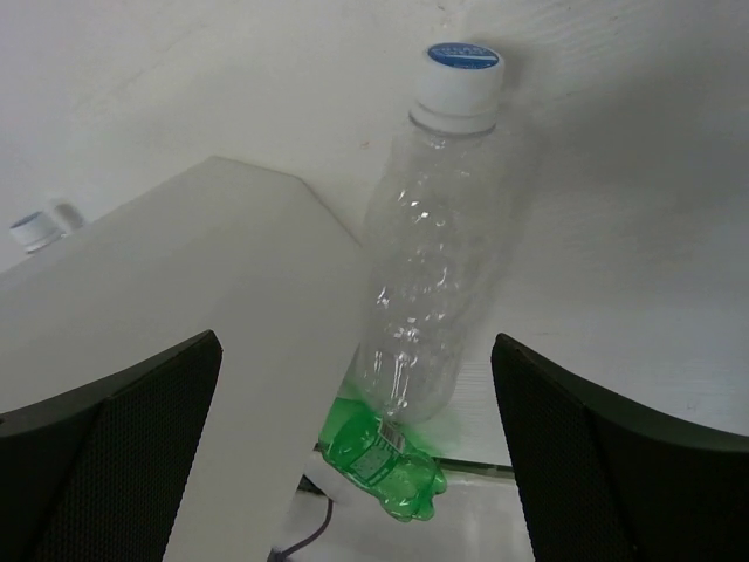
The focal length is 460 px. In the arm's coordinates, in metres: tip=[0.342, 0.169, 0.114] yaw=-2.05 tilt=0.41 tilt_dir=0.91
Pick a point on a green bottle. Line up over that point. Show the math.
Green bottle: pixel (365, 447)
Where the gripper would land: (452, 171)
Gap right in the picture ~ -0.029 m
Gap up in the picture ~ -0.238 m
Picture right, in the arm's axes = (cos(yaw), sin(yaw)) = (cos(-2.05), sin(-2.05)) = (-0.461, -0.887)
Picture up, in the arm's axes = (-sin(yaw), cos(yaw)) = (0.887, -0.461)
Move = gap right * picture right + gap up * picture up = -0.029 * (-0.461, -0.887) + (-0.238) * (0.887, -0.461) = (-0.198, 0.135) m
Target = tip + move = (0.342, 0.169) + (-0.198, 0.135) = (0.144, 0.304) m
Distance to move = sqrt((-0.198)**2 + 0.135**2) = 0.240 m
Lined up before the move (within 0.02 m)? 0.240 >= 0.02, so no
